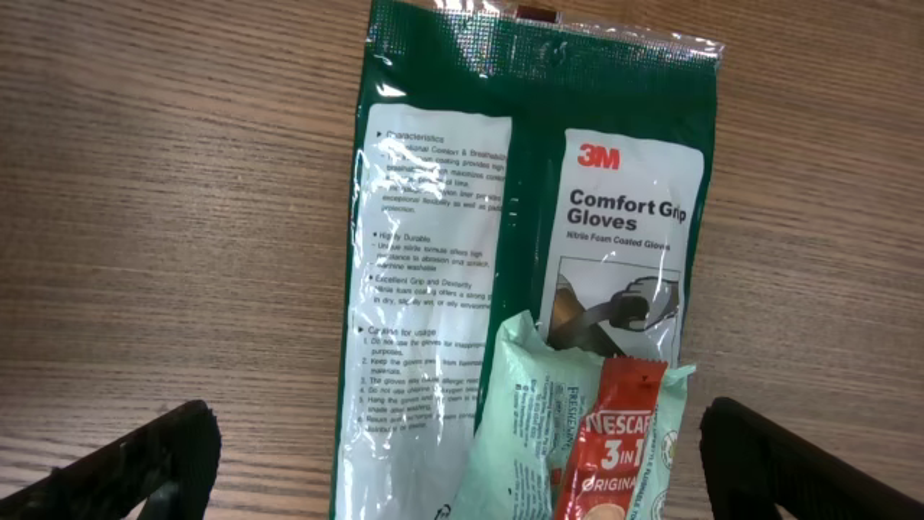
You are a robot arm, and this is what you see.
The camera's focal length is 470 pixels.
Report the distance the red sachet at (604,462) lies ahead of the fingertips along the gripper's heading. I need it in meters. 0.022 meters
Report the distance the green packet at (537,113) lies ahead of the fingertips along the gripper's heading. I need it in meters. 0.106 meters
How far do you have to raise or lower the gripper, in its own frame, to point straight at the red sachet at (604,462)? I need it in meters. 0.036 meters down
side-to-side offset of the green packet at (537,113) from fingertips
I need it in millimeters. 28 millimeters to the right
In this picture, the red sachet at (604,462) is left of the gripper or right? Right
